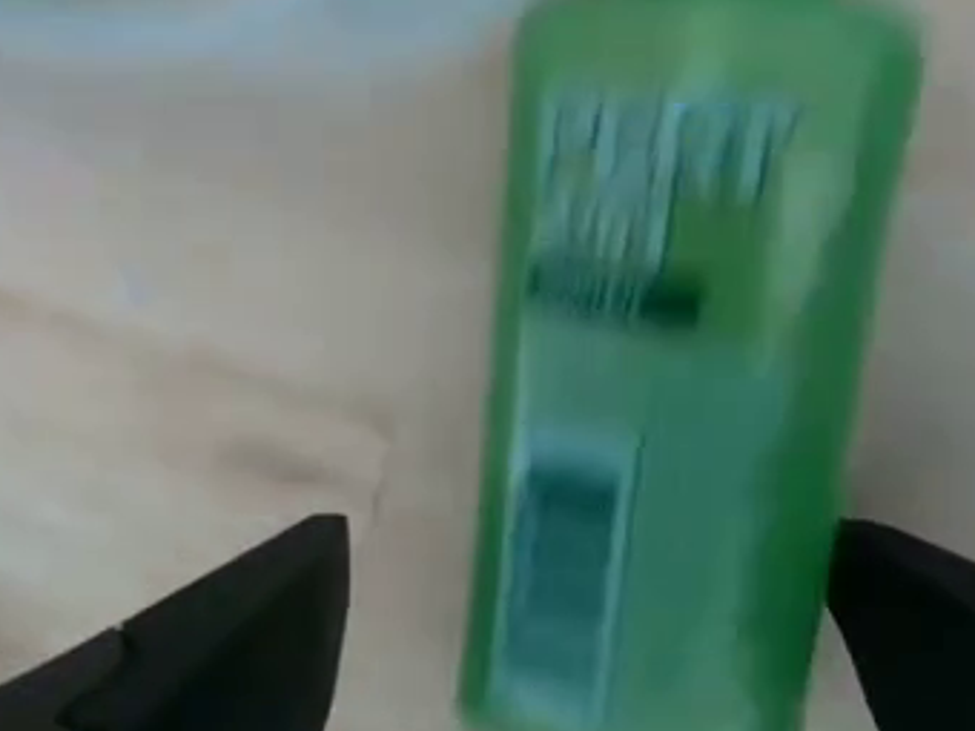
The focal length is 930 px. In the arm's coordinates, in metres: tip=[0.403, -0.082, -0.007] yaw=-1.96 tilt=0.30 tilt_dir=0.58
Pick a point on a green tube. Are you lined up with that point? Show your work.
Green tube: pixel (695, 391)
Spot straight below the gripper: (599, 554)
Gap right in the picture ≈ 0.012 m
Gap up in the picture ≈ 0.023 m
Picture right, in the arm's axes = (cos(yaw), sin(yaw)) = (cos(-1.96), sin(-1.96)) = (-0.379, -0.925)
Picture up, in the arm's axes = (-sin(yaw), cos(yaw)) = (0.925, -0.379)
Move = gap right × picture right + gap up × picture up = 0.012 × (-0.379, -0.925) + 0.023 × (0.925, -0.379) = (0.017, -0.020) m
Target = tip + move = (0.403, -0.082) + (0.017, -0.020) = (0.420, -0.102) m
Length of the move = √(0.017² + (-0.020)²) = 0.026 m
Lined up (within 0.02 m)? 0.026 ≥ 0.02, so no
